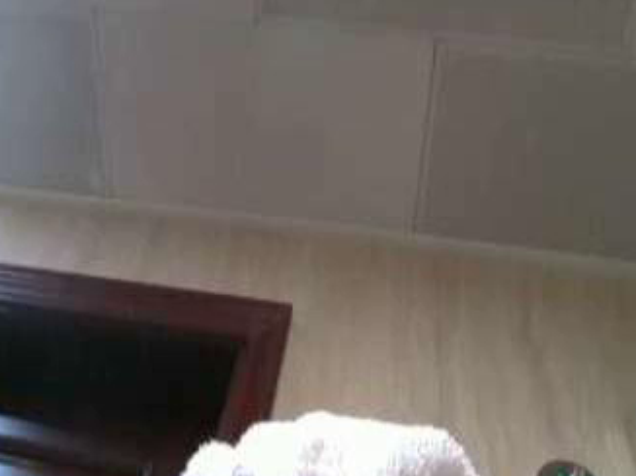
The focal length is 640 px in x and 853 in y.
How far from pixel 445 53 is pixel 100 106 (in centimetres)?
66.4

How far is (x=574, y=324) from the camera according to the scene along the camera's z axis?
1138mm

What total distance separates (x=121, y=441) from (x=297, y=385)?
0.314m

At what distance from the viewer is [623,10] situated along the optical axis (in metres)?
1.092

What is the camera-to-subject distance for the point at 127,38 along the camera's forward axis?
1.205 meters

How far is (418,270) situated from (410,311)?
10.2cm

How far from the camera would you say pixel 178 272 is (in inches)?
47.27

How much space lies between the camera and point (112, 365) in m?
1.074

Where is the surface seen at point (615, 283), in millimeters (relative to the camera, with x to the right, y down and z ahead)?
(552, 67, 1231)

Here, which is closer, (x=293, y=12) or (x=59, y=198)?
(x=293, y=12)

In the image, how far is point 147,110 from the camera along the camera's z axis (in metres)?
1.252

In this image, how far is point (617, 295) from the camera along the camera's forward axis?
1.206m

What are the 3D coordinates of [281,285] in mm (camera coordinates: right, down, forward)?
(-70, 67, 1177)

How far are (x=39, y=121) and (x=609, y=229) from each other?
1.125m

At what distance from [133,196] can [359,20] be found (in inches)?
21.20

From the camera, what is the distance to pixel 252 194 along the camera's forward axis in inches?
50.70

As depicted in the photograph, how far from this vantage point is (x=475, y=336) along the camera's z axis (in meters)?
1.101

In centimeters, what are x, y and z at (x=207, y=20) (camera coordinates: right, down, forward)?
(-20.4, -29.5, 117.5)

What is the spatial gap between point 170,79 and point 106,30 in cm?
13.7

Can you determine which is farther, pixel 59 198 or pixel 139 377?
pixel 59 198

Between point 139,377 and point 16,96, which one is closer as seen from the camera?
point 139,377
